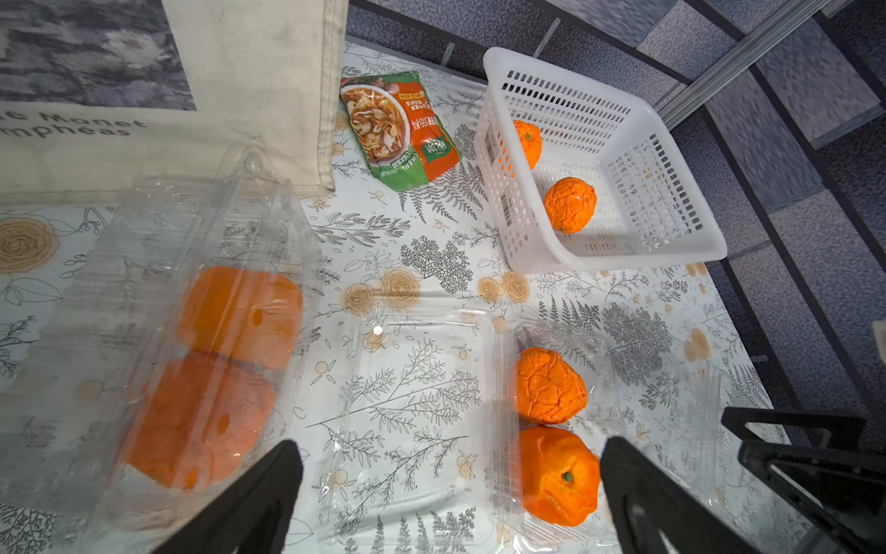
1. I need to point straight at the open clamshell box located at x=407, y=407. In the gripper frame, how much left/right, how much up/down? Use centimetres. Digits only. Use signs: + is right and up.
-3.5, -13.0
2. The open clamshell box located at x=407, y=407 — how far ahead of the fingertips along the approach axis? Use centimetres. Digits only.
13.1
